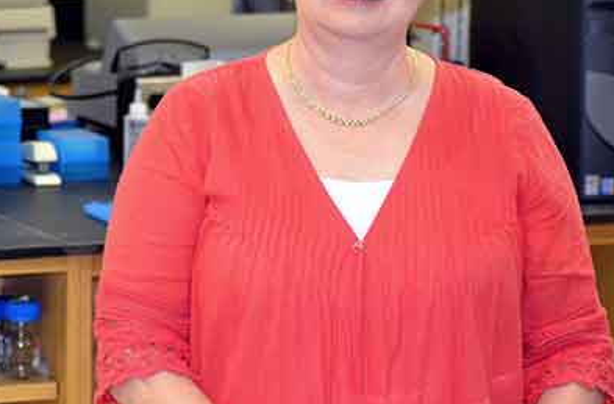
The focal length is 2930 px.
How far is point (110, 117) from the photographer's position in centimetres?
565

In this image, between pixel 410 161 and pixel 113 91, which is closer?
pixel 410 161

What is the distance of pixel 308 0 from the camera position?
3523mm

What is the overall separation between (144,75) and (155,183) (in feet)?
6.56

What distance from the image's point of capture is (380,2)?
138 inches

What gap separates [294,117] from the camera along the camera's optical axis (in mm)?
3581

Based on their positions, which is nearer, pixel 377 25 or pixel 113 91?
pixel 377 25

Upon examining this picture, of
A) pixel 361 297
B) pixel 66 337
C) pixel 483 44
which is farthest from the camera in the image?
pixel 483 44

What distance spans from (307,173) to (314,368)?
235 millimetres

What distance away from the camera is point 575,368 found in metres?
3.57

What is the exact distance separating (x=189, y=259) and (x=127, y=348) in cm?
14

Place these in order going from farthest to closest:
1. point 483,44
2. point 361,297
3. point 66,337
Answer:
point 483,44 → point 66,337 → point 361,297

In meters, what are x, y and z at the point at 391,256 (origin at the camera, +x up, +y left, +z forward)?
(-0.06, -0.10, 3.45)

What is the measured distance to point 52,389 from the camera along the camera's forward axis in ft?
15.4

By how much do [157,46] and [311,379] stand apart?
2.29 metres

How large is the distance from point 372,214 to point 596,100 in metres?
1.71

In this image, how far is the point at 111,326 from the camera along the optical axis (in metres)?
3.47

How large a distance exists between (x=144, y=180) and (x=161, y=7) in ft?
18.5

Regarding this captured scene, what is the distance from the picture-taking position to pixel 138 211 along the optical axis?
137 inches

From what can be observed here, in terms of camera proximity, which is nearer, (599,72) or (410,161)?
(410,161)

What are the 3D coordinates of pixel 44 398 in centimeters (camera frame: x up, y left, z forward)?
(-32, 42, 468)

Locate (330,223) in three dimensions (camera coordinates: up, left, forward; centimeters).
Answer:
(-3, -3, 346)

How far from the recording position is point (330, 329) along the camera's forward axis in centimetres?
345
